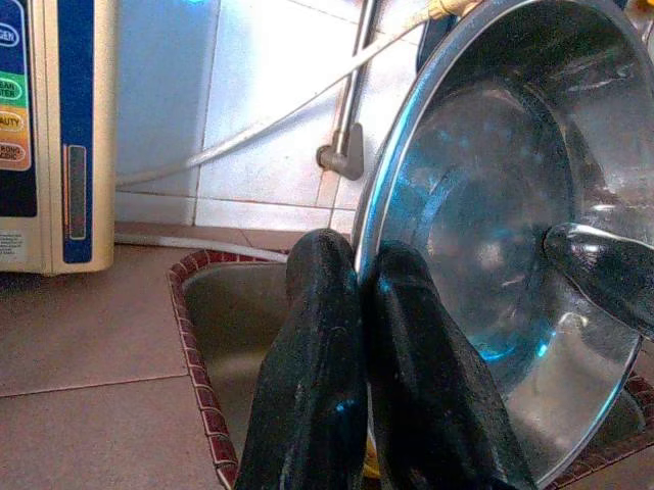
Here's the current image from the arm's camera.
Give the depth of the spot at column 77, row 345 relative to the camera. -> I'd estimate 271 mm.
Give the depth of the spot at column 532, row 360 relative to the camera. -> I'd estimate 174 mm.
Give the depth of the spot at column 170, row 158 relative to the camera. -> I'd estimate 465 mm.
Give the depth of the spot at column 18, row 293 relative to the camera. -> I'd estimate 305 mm.
Give the depth of the spot at column 365, row 59 relative to the camera. -> I'd estimate 468 mm.
